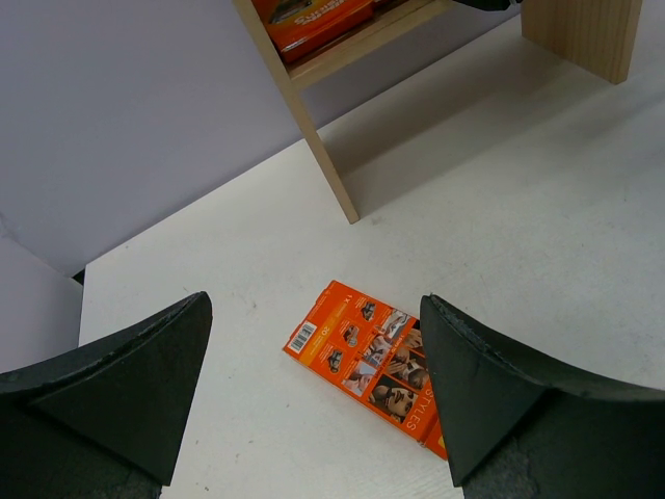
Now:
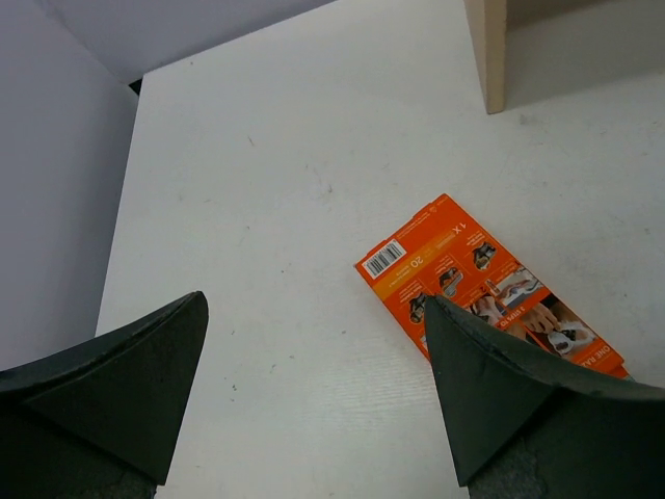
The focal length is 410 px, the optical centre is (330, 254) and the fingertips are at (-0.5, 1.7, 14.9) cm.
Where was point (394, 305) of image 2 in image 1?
[317, 366]
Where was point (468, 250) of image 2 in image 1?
[357, 310]
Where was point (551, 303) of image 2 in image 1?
[418, 325]
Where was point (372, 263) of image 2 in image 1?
[295, 343]
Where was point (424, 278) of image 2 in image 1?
[333, 339]
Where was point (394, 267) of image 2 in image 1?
[311, 339]
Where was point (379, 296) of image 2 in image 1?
[305, 364]
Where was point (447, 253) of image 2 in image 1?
[344, 317]
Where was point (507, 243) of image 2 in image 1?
[382, 298]
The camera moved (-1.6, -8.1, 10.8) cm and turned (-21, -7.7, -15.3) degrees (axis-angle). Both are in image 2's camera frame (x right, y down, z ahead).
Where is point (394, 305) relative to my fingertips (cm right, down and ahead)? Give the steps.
Same point in image 1: (317, 366)
Lens distortion: small
With the camera's turn undone = (317, 366) rotated by (21, 7.7, 15.3) degrees = (363, 215)
Shift in y = 215 − 305 = -90 px
Pixels from centre = 215 − 254 = -39 px
Depth = (focal length × move down − pixels from centre × move ahead) ÷ shift = (410 × (-8.1) − (-39) × 10.8) ÷ (-90) = (-3321 − (-421.2)) ÷ (-90) = -2899.8 ÷ (-90) = 32.2 cm
Right of the camera = (x − centre x) × depth ÷ focal length = (394 − 330) × 32.2 ÷ 410 = 5.0 cm
Down from the camera = (y − centre y) × depth ÷ focal length = (305 − 254) × 32.2 ÷ 410 = 4.0 cm
Offset = (right, down, depth) − fingertips = (5.0, 4.0, 32.2) − (-0.5, 1.7, 14.9) = (5.5, 2.3, 17.3) cm
Is that point where the fingertips would close? no
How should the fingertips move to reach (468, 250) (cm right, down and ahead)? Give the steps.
Same point in image 1: (357, 310)
Lens distortion: small
With the camera's turn undone = (357, 310) rotated by (21, 7.7, 15.3) degrees = (418, 172)
Shift in y = 172 − 250 = -78 px
Pixels from centre = 172 − 254 = -82 px
Depth = (focal length × move down − pixels from centre × move ahead) ÷ shift = (410 × (-8.1) − (-82) × 10.8) ÷ (-78) = (-3321 − (-885.6)) ÷ (-78) = -2435.4 ÷ (-78) = 31.2 cm
Right of the camera = (x − centre x) × depth ÷ focal length = (468 − 330) × 31.2 ÷ 410 = 10.5 cm
Down from the camera = (y − centre y) × depth ÷ focal length = (250 − 254) × 31.2 ÷ 410 = -0.3 cm
Offset = (right, down, depth) − fingertips = (10.5, -0.3, 31.2) − (-0.5, 1.7, 14.9) = (11.0, -2.0, 16.3) cm
Is that point where the fingertips would close? no
